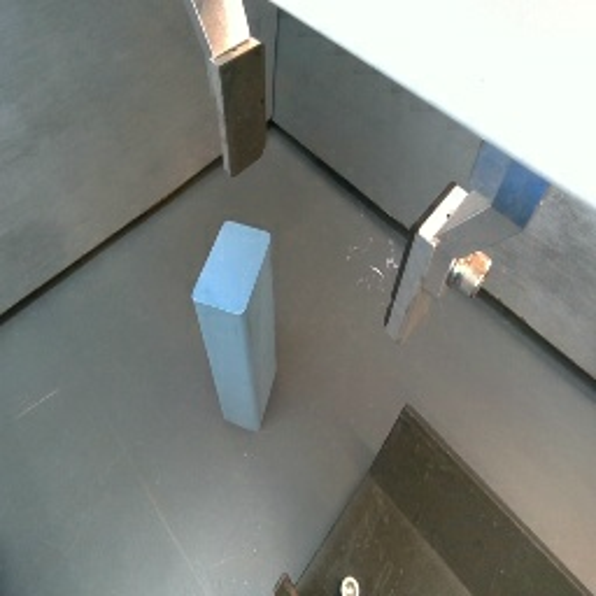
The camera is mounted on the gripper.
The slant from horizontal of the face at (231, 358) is 90°.
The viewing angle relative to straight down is 38°.
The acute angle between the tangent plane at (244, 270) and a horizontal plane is 0°.
